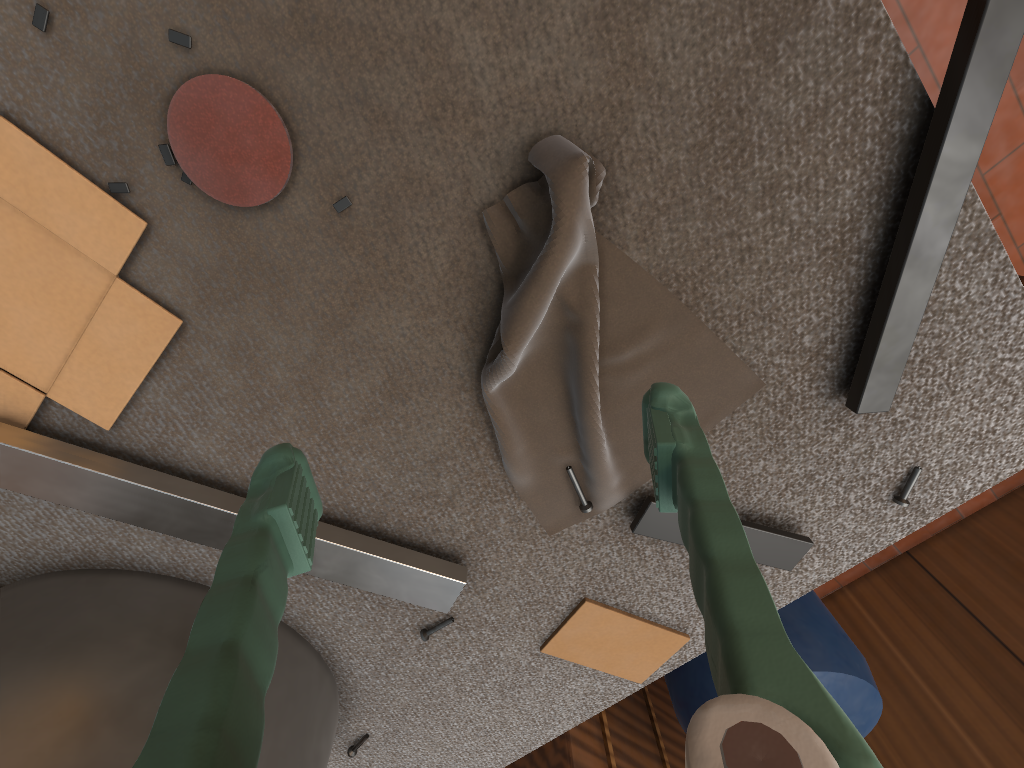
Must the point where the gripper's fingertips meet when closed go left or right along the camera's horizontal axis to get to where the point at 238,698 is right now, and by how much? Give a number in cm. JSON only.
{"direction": "left", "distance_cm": 3.9}

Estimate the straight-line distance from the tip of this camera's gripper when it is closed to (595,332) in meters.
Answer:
0.259

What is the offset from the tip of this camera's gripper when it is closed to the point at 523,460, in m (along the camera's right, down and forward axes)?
(0.025, 0.058, 0.318)

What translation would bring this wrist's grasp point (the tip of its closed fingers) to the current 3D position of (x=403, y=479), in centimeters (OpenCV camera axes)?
(-10.9, 8.2, 33.4)

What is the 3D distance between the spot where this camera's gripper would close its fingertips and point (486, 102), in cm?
29.8

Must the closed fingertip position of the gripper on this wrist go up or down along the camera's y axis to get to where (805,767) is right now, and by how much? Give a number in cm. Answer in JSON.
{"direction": "down", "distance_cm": 2.2}

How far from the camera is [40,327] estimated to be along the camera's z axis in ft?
1.350

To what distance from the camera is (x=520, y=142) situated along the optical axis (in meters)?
0.362

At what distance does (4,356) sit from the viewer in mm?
423

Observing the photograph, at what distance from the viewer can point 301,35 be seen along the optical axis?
1.070 ft

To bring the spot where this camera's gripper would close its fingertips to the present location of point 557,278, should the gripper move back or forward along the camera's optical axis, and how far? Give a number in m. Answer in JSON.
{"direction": "forward", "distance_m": 0.181}

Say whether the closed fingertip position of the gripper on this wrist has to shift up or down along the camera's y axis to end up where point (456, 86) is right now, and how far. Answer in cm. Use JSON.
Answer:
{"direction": "up", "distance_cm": 25.0}

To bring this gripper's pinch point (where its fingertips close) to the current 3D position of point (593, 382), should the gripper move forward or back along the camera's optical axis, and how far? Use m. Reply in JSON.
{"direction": "forward", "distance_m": 0.251}

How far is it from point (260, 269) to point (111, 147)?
0.432 feet

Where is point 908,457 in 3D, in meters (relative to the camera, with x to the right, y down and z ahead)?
(0.455, 0.084, 0.519)

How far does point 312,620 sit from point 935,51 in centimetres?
164.4

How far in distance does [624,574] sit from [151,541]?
22.81 inches

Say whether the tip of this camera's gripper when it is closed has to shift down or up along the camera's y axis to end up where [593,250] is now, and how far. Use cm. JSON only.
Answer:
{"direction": "up", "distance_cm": 13.6}

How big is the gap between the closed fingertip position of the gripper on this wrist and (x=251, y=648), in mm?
94

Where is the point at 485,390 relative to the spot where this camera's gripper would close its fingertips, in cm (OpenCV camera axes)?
(-1.3, -1.9, 26.1)
